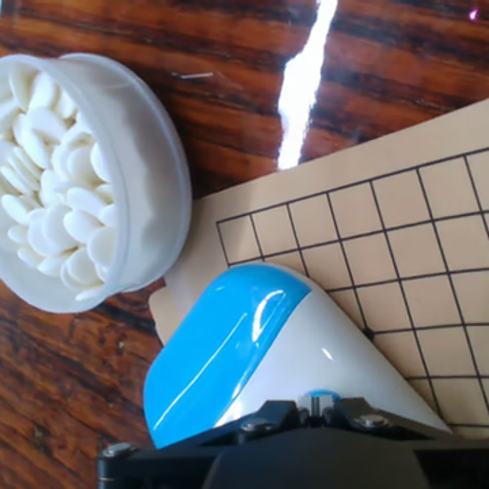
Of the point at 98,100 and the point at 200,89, the point at 98,100 is higher.
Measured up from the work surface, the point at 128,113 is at 3 centimeters.
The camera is 23 centimeters above the work surface.
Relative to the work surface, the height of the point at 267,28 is 0 centimeters.
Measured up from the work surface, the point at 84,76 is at 4 centimeters.
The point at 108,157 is 5 centimeters above the work surface.
